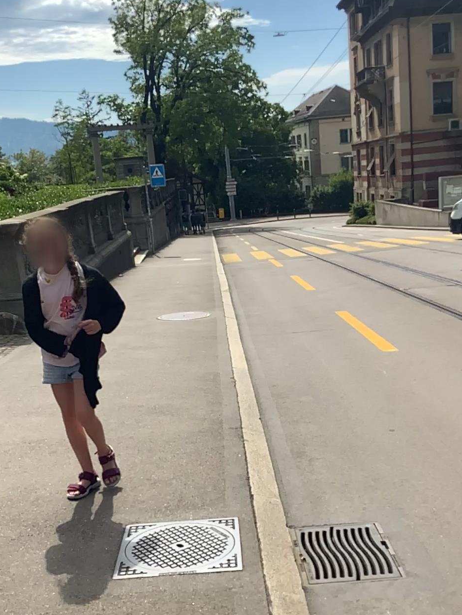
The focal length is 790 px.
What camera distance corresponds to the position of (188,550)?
10.6ft

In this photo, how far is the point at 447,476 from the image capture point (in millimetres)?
4052

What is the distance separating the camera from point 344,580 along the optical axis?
3.04 metres

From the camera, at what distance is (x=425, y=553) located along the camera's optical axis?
10.6 feet

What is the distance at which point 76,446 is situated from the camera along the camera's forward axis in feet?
12.7

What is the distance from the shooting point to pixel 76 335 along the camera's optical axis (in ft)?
12.5

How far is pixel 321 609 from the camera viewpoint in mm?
2818

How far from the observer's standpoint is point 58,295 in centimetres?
375

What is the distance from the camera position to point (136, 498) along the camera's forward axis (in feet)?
12.9

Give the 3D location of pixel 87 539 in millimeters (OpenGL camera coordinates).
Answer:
(-619, -1006, -3365)
